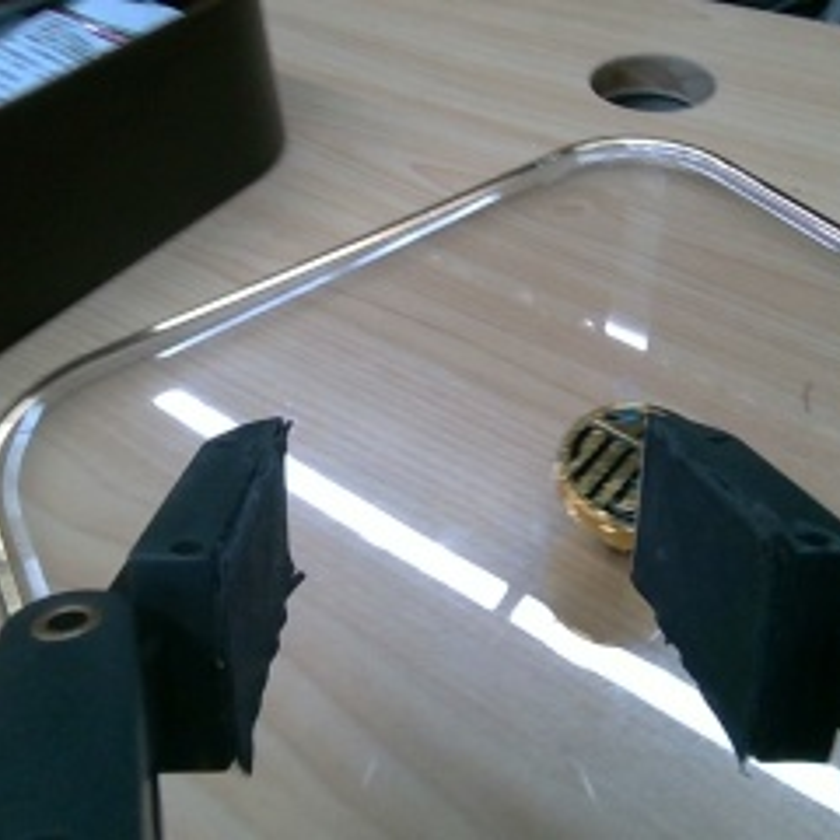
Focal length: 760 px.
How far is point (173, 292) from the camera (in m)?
0.241
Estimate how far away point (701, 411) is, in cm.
19.7
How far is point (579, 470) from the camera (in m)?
0.151
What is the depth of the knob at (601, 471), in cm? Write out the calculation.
Physical size ≈ 2.6 cm
Edges: (590, 527), (614, 407)
Apparent size = √((614 − 590)² + (527 − 407)²) = 122 px
Depth = focal length × physical size ÷ apparent size = 760 × 2.6 ÷ 122 = 16.2 cm
